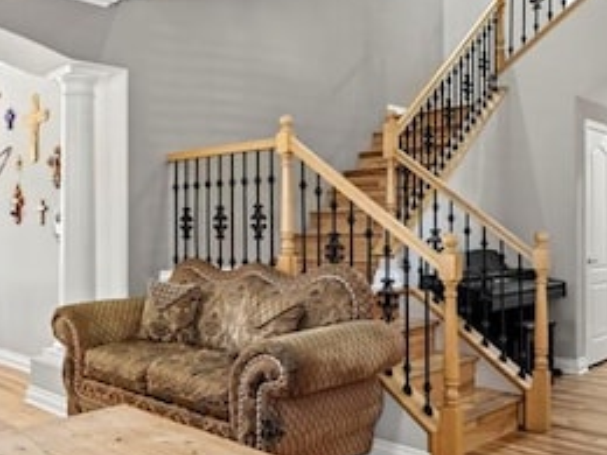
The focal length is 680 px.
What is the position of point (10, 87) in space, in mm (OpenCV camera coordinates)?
(-2509, -1205, 5439)

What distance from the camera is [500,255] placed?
6113mm

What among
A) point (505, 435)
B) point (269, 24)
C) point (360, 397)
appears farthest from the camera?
point (269, 24)

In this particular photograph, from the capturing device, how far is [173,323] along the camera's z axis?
3.56m

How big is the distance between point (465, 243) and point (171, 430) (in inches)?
169

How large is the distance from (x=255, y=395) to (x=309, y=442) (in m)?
0.39

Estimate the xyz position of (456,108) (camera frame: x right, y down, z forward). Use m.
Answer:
(1.30, -1.07, 6.52)

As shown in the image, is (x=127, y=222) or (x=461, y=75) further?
(x=461, y=75)

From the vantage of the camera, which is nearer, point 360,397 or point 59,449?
point 59,449

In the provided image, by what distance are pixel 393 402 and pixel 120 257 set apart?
1895 millimetres

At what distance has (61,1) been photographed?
12.8 ft

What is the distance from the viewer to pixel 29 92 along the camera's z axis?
5.21m

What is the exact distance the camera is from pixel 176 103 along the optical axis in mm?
4634

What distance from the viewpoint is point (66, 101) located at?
4.20 meters

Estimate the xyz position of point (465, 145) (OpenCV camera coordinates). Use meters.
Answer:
(1.28, -0.68, 6.07)

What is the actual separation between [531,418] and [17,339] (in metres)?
3.80

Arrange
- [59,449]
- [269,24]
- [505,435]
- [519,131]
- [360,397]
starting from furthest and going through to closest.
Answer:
[519,131], [269,24], [505,435], [360,397], [59,449]

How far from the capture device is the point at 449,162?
5.91 metres

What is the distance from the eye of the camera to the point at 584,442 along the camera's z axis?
4058 millimetres

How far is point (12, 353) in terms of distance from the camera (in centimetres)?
531

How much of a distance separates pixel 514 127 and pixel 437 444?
12.7 ft

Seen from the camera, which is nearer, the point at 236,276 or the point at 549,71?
the point at 236,276

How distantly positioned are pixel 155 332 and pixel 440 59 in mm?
5267
